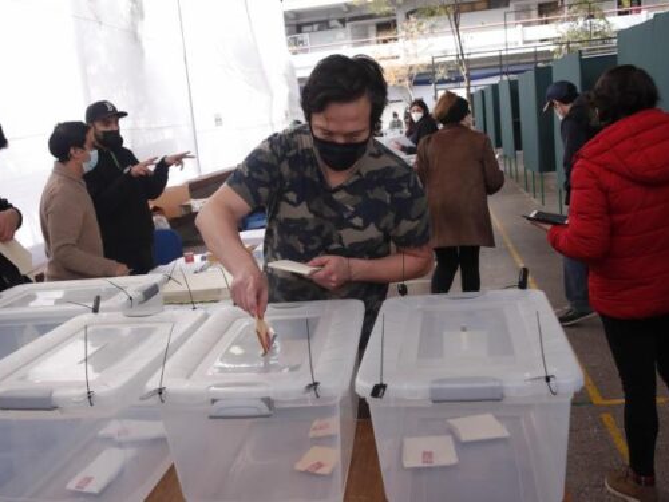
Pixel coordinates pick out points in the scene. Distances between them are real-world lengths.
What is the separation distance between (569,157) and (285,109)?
915 centimetres

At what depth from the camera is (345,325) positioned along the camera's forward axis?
1.49 m

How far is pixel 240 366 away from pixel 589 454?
7.40 feet

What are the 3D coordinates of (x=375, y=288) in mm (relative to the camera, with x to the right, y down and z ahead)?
(108, 100, 1799)

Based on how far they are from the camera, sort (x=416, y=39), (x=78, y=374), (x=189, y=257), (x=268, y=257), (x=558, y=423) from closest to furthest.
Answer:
(x=558, y=423) < (x=78, y=374) < (x=268, y=257) < (x=189, y=257) < (x=416, y=39)

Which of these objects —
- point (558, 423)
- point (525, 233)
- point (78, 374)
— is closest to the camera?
point (558, 423)

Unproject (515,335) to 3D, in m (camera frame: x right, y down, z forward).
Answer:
(0.38, 0.18, 1.42)

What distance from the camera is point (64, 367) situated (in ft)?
4.89

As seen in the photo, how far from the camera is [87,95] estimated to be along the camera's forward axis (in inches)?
240

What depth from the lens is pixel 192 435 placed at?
4.28 feet

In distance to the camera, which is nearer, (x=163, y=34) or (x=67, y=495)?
(x=67, y=495)

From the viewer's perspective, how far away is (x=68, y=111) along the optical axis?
229 inches

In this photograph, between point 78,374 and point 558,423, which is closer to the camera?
point 558,423

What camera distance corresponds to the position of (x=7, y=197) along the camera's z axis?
496cm

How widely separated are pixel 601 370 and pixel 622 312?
1.74 m

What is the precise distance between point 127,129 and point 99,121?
317cm

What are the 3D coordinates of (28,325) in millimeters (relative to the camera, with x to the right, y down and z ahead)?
(-1001, 245, 2134)

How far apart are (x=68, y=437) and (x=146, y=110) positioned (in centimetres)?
645

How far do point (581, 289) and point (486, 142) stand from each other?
1.27 m

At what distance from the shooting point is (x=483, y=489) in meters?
1.27

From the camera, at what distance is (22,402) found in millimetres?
1304

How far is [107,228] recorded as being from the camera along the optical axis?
12.3 ft
